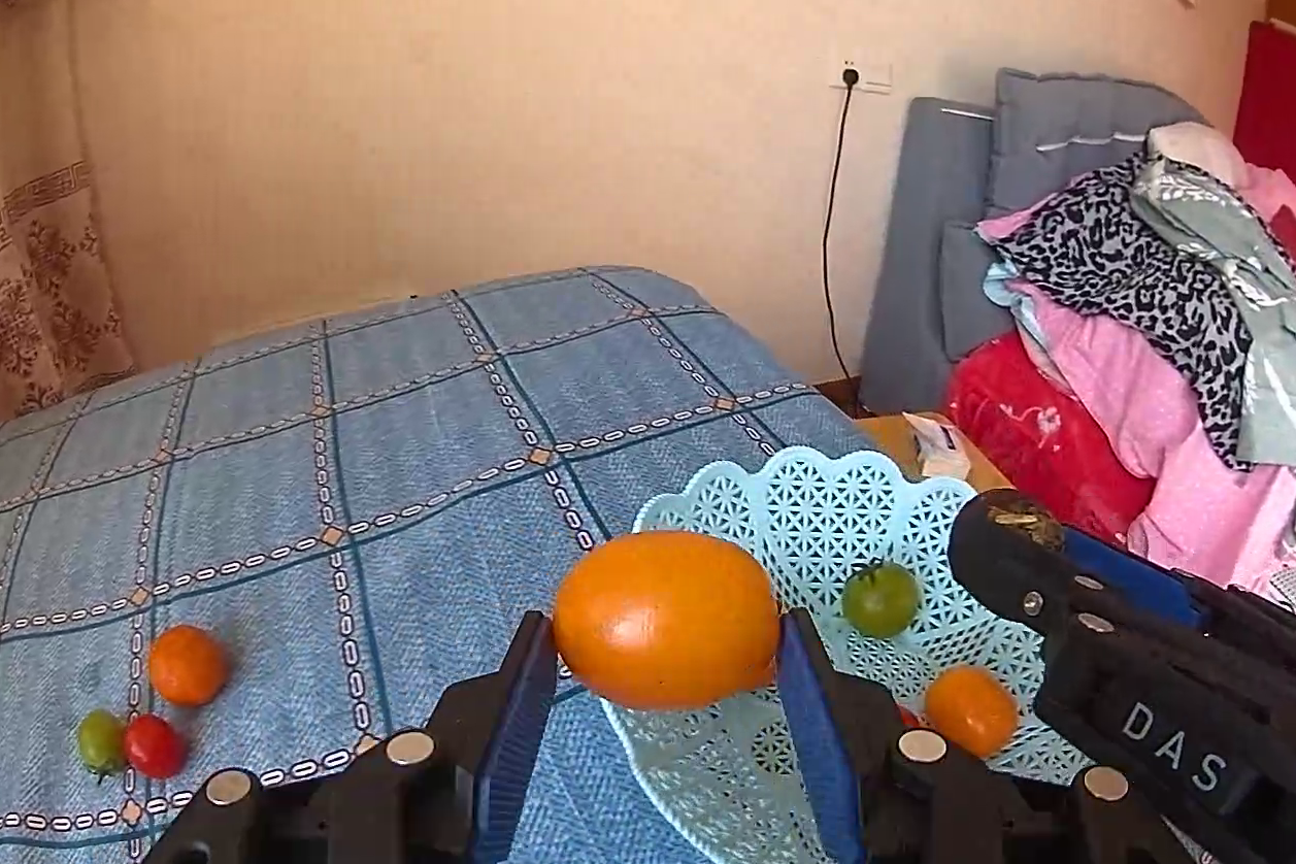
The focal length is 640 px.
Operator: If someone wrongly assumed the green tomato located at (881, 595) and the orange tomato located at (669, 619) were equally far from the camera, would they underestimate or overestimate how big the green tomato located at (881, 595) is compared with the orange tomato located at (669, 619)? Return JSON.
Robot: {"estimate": "underestimate"}
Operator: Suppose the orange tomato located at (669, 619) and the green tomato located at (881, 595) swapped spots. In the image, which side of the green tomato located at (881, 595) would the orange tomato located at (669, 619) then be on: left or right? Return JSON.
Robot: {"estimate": "right"}
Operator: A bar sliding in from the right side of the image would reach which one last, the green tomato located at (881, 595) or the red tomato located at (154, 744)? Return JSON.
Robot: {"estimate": "the red tomato"}
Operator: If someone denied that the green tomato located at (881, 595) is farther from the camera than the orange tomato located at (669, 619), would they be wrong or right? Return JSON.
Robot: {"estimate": "wrong"}
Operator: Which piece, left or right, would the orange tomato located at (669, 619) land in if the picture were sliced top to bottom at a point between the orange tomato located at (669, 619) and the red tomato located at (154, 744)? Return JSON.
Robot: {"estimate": "right"}
